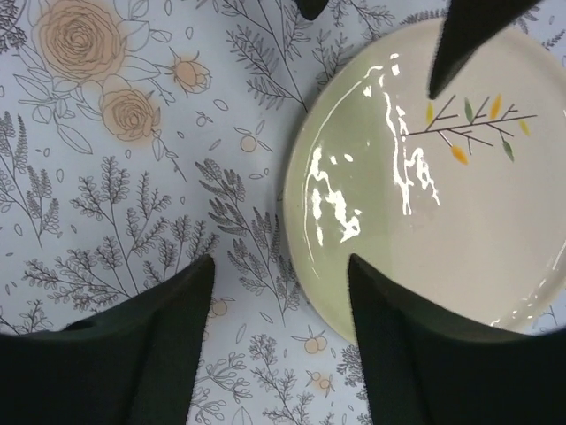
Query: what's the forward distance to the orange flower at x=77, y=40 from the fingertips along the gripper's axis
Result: Estimated 9.8 centimetres.
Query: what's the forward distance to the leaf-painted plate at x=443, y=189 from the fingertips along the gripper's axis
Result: Estimated 7.1 centimetres.
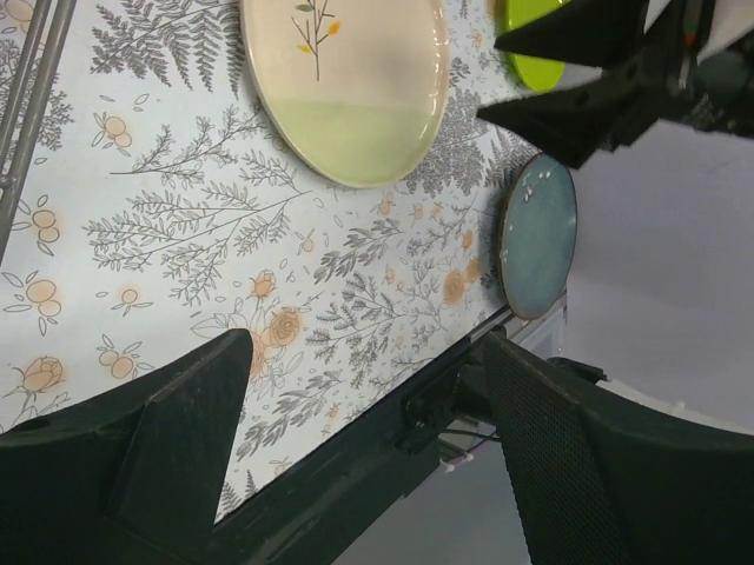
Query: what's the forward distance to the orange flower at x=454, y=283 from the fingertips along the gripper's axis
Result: Estimated 24.2 centimetres.
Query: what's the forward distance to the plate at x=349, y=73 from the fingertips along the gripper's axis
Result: Estimated 26.6 centimetres.
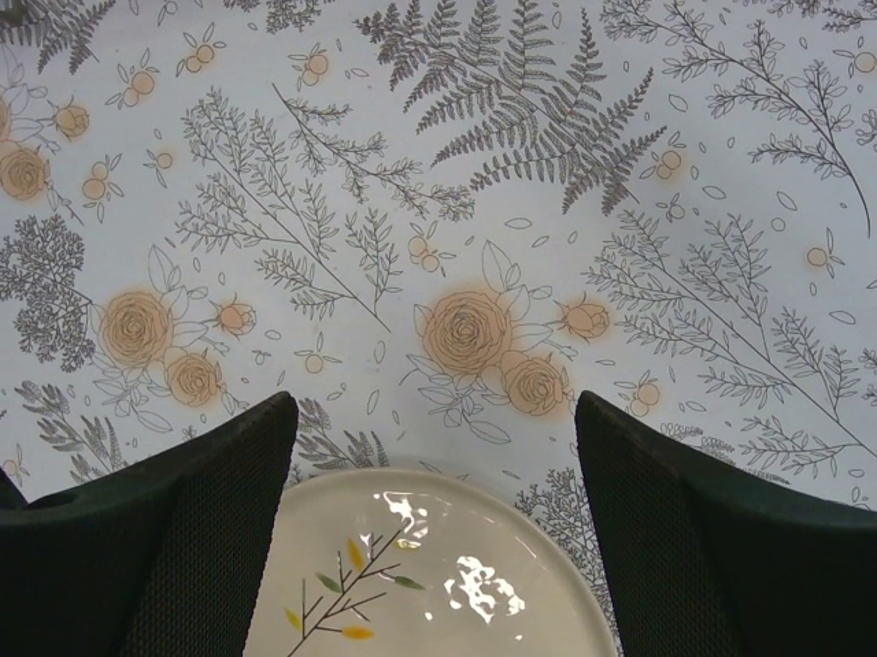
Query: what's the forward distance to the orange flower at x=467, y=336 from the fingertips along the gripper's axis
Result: Estimated 8.5 centimetres.
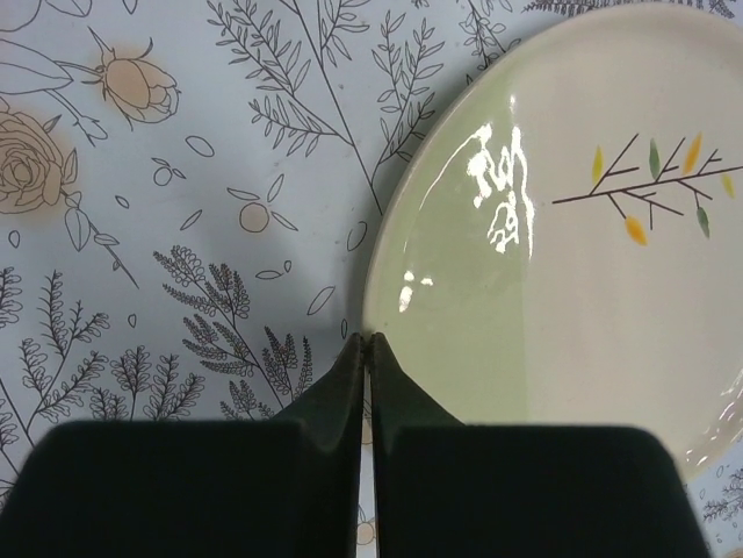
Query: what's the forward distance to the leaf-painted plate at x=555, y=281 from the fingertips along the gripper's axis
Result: Estimated 2.9 centimetres.
